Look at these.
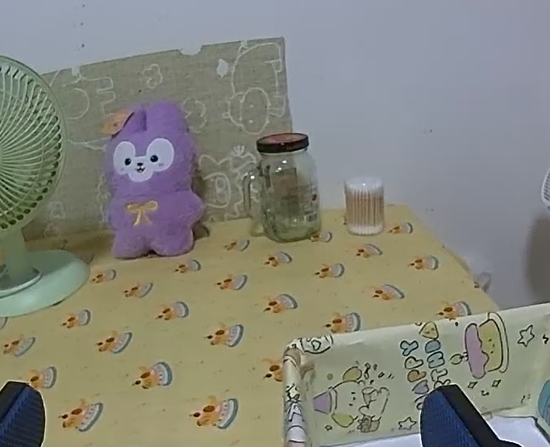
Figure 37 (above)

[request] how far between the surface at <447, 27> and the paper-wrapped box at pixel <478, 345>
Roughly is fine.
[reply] 59 cm.
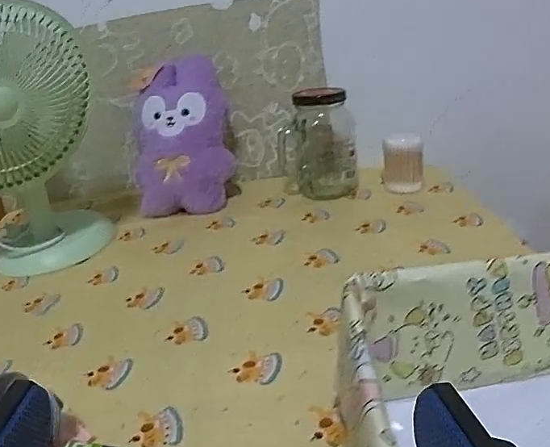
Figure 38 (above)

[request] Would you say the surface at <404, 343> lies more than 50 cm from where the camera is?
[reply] No.
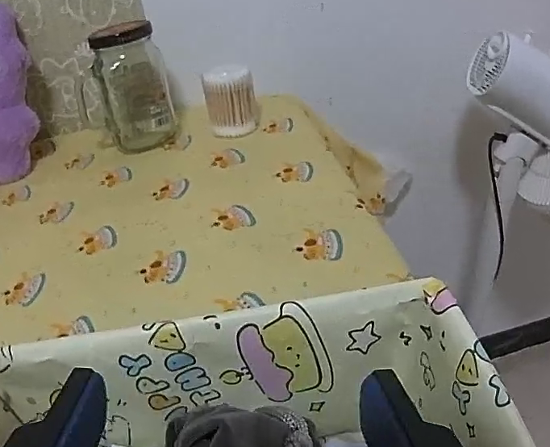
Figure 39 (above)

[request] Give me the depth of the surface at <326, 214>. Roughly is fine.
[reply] 40 cm.
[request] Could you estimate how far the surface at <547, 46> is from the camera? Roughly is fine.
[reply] 67 cm.
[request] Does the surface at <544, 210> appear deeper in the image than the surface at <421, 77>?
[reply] No.
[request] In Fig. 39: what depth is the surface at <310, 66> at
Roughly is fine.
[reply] 64 cm.
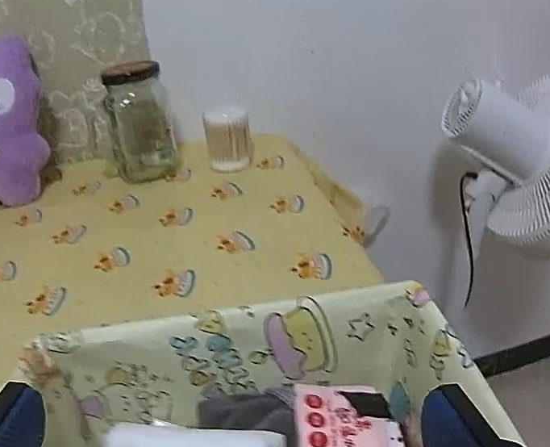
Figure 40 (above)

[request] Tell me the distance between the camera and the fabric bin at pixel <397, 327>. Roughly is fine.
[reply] 24 cm.
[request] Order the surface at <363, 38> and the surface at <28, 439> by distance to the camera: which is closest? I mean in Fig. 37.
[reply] The surface at <28, 439>.
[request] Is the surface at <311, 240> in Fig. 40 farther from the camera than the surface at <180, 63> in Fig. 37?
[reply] No.
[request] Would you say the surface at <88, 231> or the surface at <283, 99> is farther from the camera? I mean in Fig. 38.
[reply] The surface at <283, 99>.
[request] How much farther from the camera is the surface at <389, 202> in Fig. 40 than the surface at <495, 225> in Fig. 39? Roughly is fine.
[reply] 17 cm.
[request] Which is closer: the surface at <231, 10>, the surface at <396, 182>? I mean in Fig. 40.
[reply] The surface at <231, 10>.
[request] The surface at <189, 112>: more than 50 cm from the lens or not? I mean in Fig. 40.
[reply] Yes.
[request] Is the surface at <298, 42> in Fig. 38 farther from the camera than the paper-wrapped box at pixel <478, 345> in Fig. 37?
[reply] Yes.
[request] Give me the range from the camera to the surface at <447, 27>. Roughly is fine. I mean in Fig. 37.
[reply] 71 cm.
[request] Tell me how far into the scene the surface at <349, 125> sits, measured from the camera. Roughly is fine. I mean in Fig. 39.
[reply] 70 cm.
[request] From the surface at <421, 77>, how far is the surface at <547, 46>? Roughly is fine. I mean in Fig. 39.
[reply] 24 cm.
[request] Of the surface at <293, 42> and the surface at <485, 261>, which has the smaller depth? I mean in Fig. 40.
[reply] The surface at <293, 42>.
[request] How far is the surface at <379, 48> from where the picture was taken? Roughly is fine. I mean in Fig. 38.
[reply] 69 cm.
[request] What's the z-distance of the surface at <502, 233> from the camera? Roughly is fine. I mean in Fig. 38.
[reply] 51 cm.
